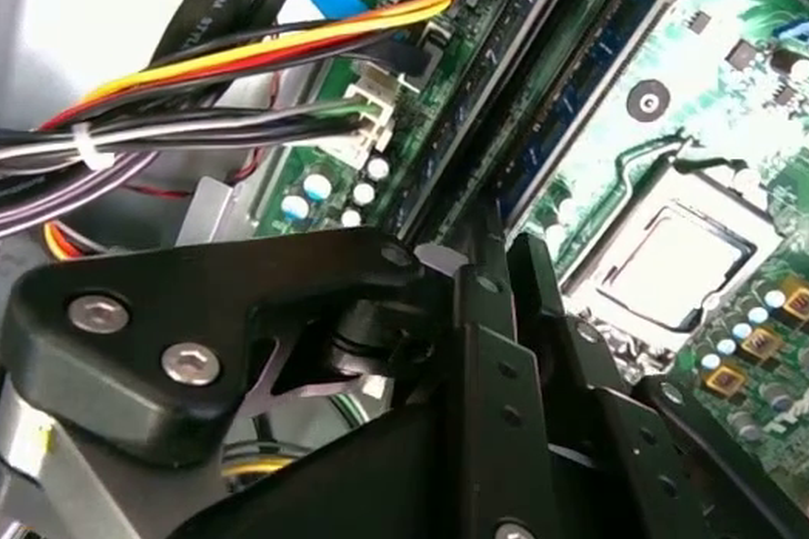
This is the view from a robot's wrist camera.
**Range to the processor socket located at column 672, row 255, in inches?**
The depth is 7.4 inches.

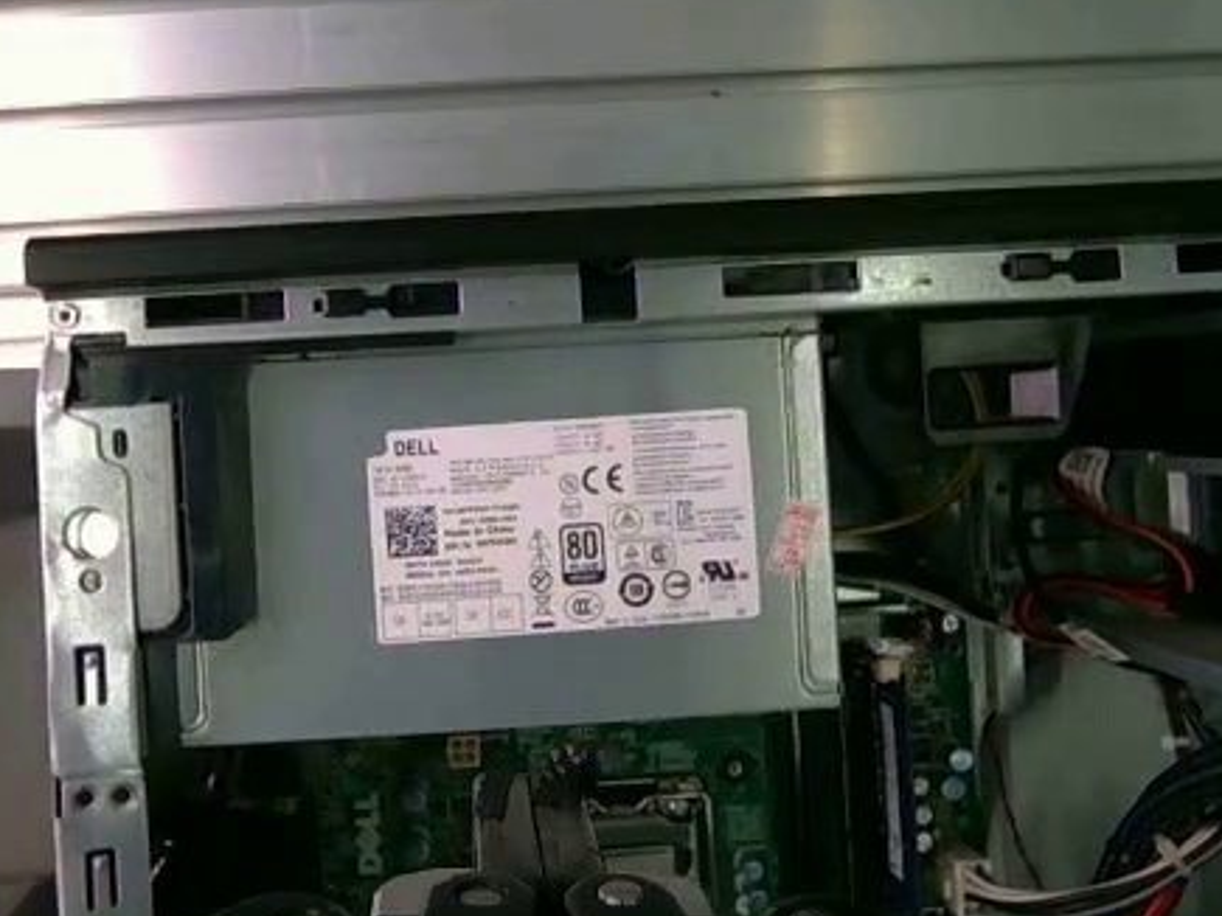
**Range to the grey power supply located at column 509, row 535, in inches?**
The depth is 8.8 inches.

